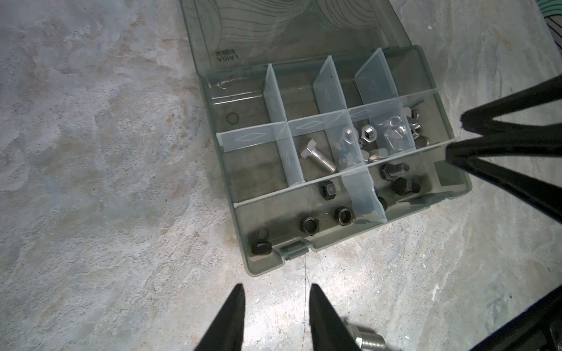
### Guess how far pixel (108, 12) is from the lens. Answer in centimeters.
24.4 centimeters

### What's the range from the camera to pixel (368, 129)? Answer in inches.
11.0 inches

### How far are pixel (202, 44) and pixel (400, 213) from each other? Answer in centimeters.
30.8 centimeters

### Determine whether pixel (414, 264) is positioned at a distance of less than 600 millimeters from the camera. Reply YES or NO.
YES

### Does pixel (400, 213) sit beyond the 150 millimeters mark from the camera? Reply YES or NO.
YES

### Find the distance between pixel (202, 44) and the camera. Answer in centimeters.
24.2 centimeters

